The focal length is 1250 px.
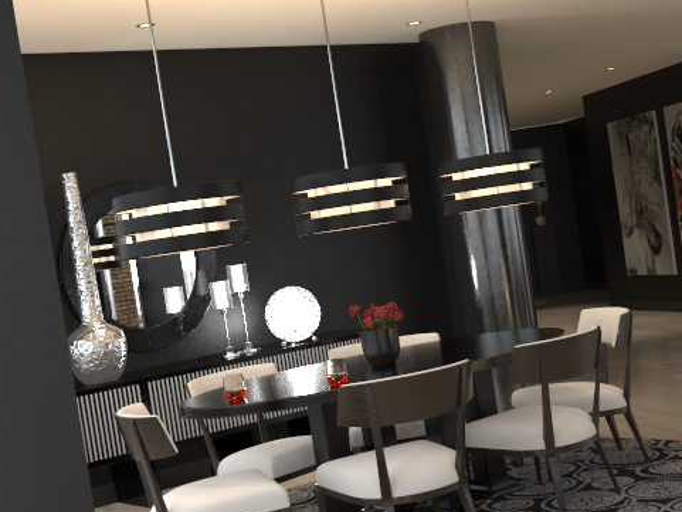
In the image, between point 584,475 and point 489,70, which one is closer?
point 584,475

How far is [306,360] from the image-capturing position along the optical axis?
7763 millimetres

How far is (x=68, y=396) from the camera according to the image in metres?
1.97

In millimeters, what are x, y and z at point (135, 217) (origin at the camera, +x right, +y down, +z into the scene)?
(-824, -152, 5056)

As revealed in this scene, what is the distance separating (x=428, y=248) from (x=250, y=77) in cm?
187

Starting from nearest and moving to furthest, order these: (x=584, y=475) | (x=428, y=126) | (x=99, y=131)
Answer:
(x=584, y=475) → (x=99, y=131) → (x=428, y=126)

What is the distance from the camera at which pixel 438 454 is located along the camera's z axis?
520cm

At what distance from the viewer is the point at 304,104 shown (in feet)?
28.4

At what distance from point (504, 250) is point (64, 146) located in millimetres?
3084

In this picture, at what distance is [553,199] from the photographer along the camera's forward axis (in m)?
20.2

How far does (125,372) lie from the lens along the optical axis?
768 cm

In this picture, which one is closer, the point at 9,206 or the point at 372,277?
the point at 9,206

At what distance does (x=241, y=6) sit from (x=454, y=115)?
2.21 meters

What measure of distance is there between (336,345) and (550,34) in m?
3.50

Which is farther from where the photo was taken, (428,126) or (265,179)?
(428,126)

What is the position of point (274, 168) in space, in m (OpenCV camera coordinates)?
(-0.45, -0.59, 8.47)

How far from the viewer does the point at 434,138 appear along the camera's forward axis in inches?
352

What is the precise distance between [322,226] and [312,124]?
10.5 feet

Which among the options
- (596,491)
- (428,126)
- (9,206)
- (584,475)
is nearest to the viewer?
(9,206)

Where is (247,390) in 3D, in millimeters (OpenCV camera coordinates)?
(-415, 599, 5557)

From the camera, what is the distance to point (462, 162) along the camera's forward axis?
6.11 m

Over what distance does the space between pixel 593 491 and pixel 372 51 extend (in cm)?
420

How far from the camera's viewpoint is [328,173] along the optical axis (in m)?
5.55
